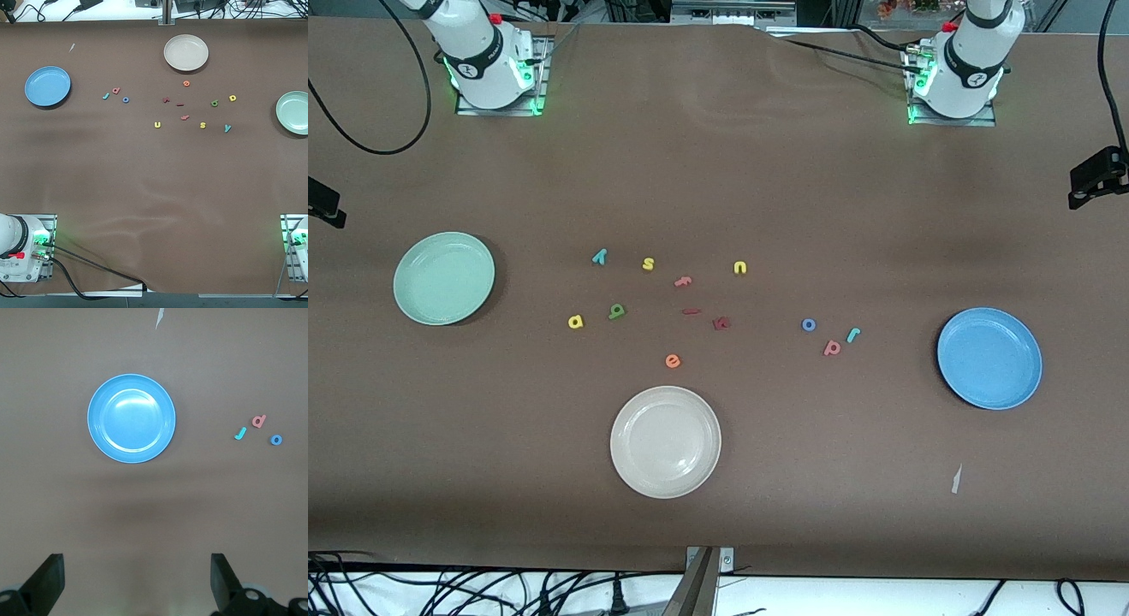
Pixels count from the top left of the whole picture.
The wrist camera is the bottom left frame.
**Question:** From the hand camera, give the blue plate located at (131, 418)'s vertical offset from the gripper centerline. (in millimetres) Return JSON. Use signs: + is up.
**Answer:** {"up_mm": 132}

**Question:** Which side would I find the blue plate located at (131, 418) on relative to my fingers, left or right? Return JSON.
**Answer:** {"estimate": "left"}

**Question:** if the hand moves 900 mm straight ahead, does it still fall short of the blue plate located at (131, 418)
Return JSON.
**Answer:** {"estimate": false}

